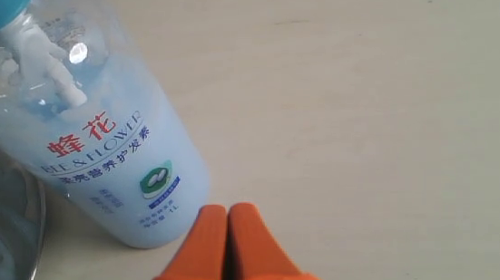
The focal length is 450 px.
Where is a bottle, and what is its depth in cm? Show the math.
Position in the image: (79, 160)
Endpoints: (7, 154), (114, 14)
Apparent size = sqrt((114 - 7)^2 + (154 - 14)^2) = 176 px
Actual size ≈ 8.3 cm
Depth = focal length * actual size / apparent size = 450 * 8.3 / 176 = 21.2 cm
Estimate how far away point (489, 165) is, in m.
0.297
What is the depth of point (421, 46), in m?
0.363
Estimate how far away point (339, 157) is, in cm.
32.6
